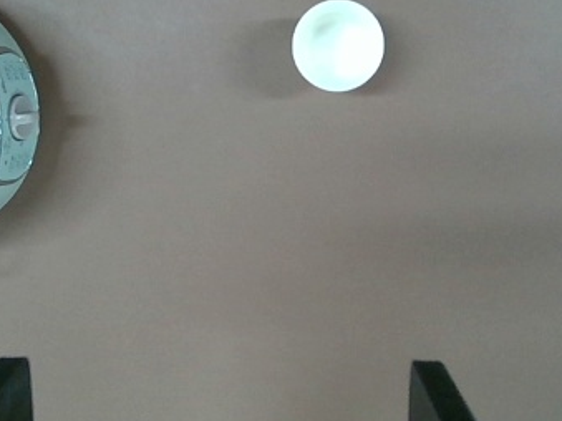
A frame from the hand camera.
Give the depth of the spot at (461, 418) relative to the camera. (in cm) Depth: 12.9 cm.
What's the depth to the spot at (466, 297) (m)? The camera is 0.669 m from the spot at (466, 297).
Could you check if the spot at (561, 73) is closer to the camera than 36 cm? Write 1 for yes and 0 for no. 0
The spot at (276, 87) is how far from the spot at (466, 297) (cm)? The distance is about 28.8 cm.
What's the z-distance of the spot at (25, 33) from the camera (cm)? I'd estimate 61.7 cm.
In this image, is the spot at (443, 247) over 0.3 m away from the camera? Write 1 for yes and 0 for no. 1
